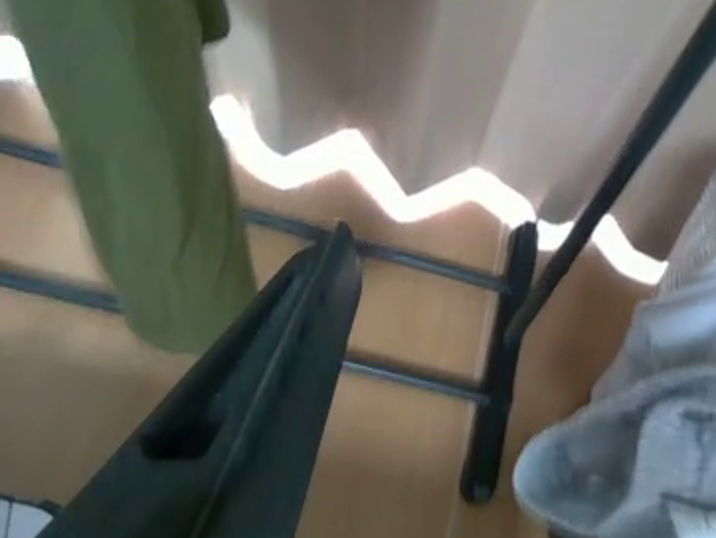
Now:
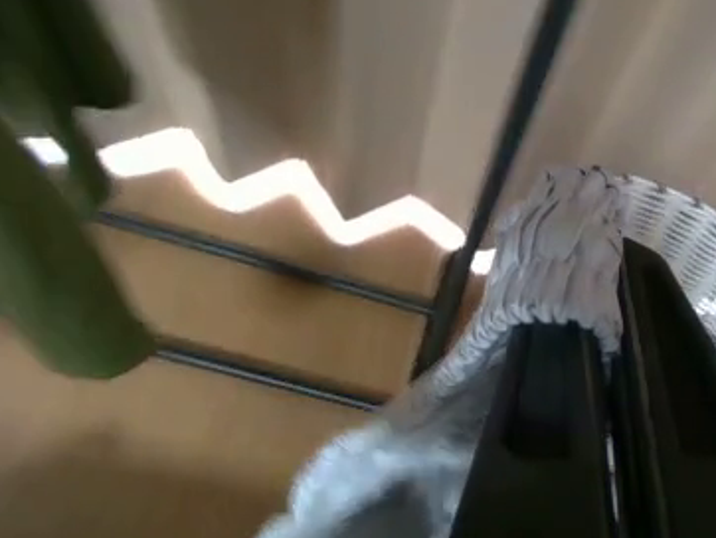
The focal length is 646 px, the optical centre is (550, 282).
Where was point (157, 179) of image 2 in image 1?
hidden
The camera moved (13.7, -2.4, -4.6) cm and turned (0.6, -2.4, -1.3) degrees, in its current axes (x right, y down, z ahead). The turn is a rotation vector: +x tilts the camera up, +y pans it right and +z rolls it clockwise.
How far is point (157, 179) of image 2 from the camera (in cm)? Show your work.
Match in image 1: hidden, so can't triangulate
Estimated depth ≈ 84.1 cm
